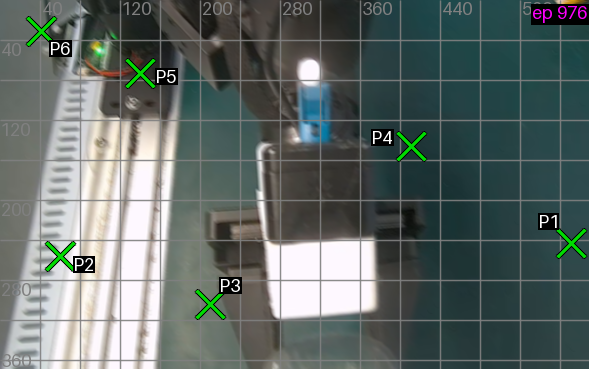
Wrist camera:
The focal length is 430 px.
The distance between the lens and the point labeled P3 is 40 centimeters.
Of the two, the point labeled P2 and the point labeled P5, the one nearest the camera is the point labeled P2.
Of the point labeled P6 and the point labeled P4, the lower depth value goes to the point labeled P4.
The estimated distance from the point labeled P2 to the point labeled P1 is 50 centimeters.
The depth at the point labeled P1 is 40 centimeters.
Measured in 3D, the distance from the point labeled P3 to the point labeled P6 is 38 centimeters.
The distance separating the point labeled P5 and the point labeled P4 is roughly 31 centimeters.
